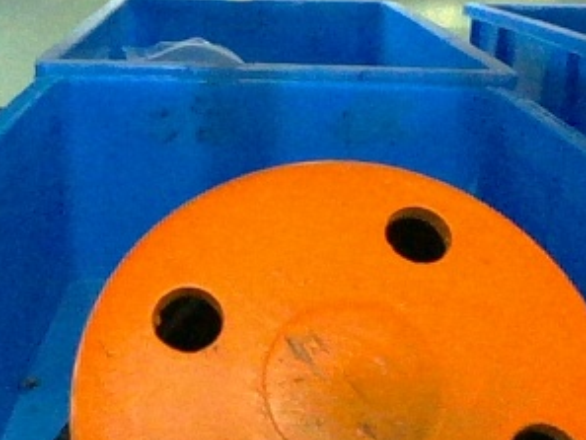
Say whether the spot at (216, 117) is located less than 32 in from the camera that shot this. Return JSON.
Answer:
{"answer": true}
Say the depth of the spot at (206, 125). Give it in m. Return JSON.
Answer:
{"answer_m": 0.552}
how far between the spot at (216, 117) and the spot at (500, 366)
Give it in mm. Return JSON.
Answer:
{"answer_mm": 496}
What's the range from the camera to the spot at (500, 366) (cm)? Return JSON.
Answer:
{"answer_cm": 6.7}
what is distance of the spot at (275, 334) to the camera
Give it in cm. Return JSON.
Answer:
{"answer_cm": 6.5}
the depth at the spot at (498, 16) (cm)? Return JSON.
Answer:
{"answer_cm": 90.5}
